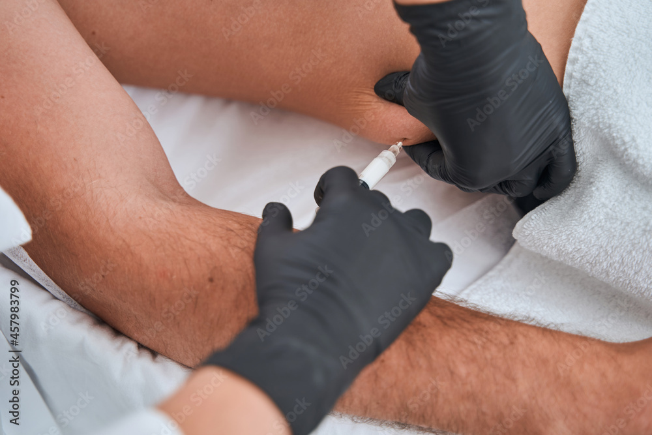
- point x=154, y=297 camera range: 11.5 inches.
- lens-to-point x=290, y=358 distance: 8.9 inches.
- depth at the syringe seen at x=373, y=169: 11.8 inches.
